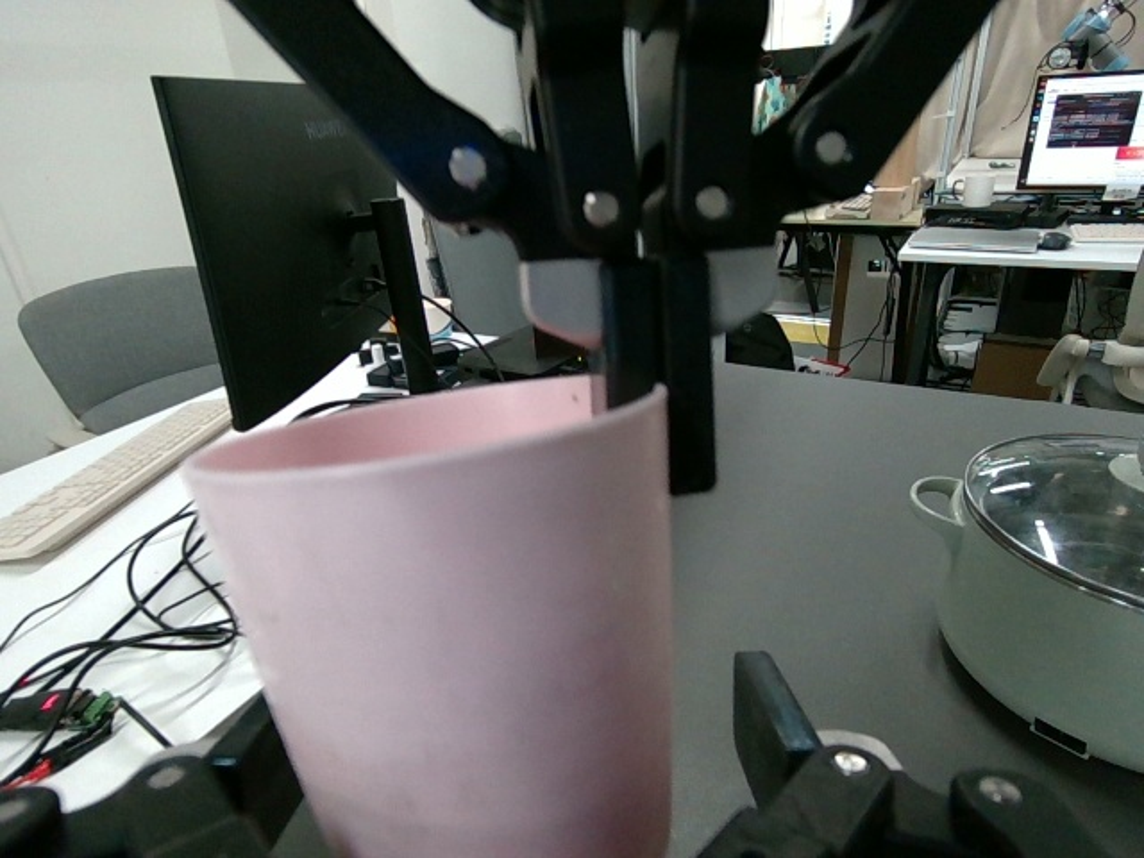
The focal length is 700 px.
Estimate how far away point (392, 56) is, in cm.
9.9
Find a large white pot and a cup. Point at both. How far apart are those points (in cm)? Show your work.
Large white pot: pixel (1043, 522), depth ≈ 46.2 cm
Cup: pixel (447, 562), depth ≈ 8.1 cm
Offset across the image ≈ 33.1 cm
Depth offset = 46.2 − 8.1 = 38.1 cm
Straight-line distance = √(offset across the image² + depth offset²) = √(33.1² + 38.1²) = 50.5 cm
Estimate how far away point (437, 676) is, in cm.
8.6
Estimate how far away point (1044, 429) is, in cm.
88.9
